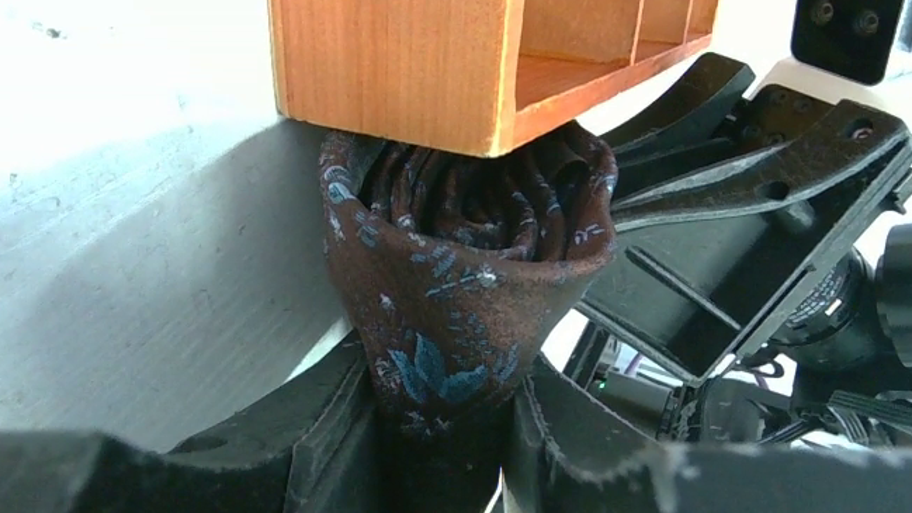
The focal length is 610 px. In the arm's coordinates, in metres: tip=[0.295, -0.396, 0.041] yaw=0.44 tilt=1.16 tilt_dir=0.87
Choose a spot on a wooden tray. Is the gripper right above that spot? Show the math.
Wooden tray: pixel (464, 26)
Going straight down, the gripper lands at: (351, 301)
Offset right in the picture ≈ -0.017 m, ignoring height (the point only appears right of the landing spot because of the viewpoint)
Offset up in the picture ≈ 0.072 m
Picture right, in the arm's axes = (cos(yaw), sin(yaw)) = (cos(0.44), sin(0.44)) = (0.905, 0.426)
Picture up, in the arm's axes = (-sin(yaw), cos(yaw)) = (-0.426, 0.905)
Move = offset right × picture right + offset up × picture up = -0.017 × (0.905, 0.426) + 0.072 × (-0.426, 0.905) = (-0.046, 0.058) m
New position = tip + move = (0.295, -0.396) + (-0.046, 0.058) = (0.249, -0.338) m
Distance to move = √((-0.046)² + 0.058²) = 0.074 m
Lined up (within 0.02 m)? 0.074 ≥ 0.02, so no
